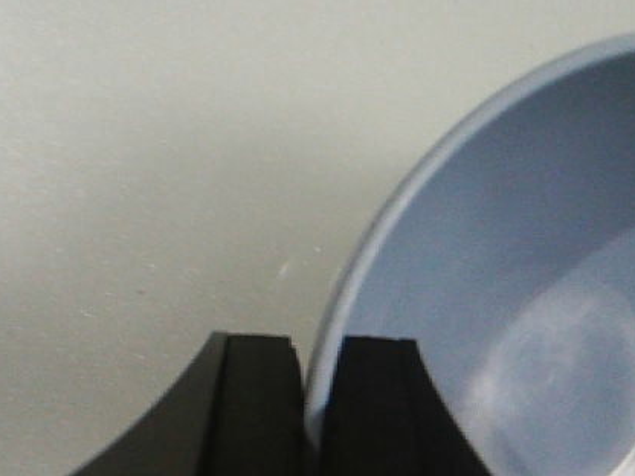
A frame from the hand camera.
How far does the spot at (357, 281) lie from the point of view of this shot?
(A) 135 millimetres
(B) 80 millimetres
(A)
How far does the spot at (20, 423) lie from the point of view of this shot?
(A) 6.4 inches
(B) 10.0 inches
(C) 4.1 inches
(B)
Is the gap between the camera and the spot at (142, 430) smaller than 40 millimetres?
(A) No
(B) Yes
(A)
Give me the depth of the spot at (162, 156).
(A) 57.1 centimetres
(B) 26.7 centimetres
(B)
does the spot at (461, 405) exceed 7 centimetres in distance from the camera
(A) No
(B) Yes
(B)
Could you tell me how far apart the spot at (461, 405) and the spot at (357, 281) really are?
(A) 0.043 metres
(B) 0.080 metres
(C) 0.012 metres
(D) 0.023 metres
(A)
